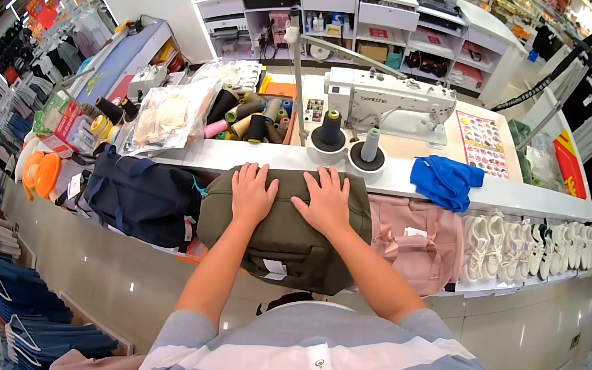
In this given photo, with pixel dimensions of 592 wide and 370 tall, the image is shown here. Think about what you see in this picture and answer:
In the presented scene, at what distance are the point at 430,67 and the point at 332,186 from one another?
205.8 cm

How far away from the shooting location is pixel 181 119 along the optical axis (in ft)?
2.49

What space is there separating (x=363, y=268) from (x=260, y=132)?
57.1cm

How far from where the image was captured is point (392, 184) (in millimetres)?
707

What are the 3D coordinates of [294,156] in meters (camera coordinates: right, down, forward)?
(-0.006, -0.092, 0.767)

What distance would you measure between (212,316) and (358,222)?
40.4cm

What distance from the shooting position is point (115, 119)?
0.89 metres

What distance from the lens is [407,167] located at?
2.361 feet

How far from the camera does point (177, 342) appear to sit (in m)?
0.23

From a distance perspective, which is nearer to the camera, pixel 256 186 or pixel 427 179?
pixel 256 186

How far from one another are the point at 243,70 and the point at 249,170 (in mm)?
616

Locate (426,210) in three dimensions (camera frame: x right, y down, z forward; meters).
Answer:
(0.418, 0.081, 0.682)

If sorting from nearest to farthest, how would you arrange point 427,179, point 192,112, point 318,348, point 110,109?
point 318,348
point 427,179
point 192,112
point 110,109

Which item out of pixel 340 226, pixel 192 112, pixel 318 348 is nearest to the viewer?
pixel 318 348

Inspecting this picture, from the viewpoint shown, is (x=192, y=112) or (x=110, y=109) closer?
(x=192, y=112)

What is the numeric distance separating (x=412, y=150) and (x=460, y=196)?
0.32m

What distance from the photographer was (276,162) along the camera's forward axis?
757 mm

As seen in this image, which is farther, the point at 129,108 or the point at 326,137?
the point at 129,108

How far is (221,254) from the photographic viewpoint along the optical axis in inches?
16.94

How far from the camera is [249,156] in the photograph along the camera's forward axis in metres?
0.78

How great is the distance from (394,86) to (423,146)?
30.0cm

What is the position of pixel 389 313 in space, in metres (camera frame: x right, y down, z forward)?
(0.177, 0.241, 0.376)

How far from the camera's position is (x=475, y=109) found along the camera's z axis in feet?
5.98
